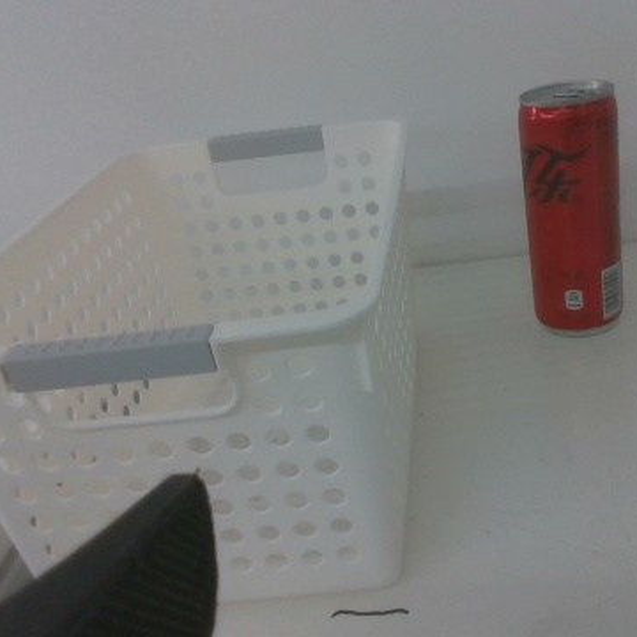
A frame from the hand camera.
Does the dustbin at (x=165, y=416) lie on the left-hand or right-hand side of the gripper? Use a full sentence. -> The dustbin at (x=165, y=416) lies to the gripper's left.
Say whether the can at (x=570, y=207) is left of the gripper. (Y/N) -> N
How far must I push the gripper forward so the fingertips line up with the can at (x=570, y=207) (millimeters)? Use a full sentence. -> Moving straight along its axis, the tool tip reaches the level of the can at (x=570, y=207) after 347 millimeters.
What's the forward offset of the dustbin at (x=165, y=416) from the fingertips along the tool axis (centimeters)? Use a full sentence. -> Measured along the approach axis, the fingertips are short of the dustbin at (x=165, y=416) by 14.1 centimeters.
